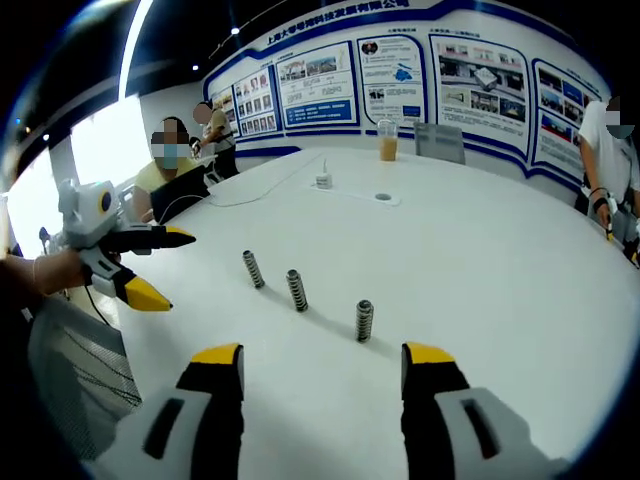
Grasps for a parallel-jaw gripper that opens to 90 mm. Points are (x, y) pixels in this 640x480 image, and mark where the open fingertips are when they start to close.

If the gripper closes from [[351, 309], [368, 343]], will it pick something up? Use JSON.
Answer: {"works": true}

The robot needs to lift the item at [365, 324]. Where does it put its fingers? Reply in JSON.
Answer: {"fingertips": [[338, 340], [388, 309]]}

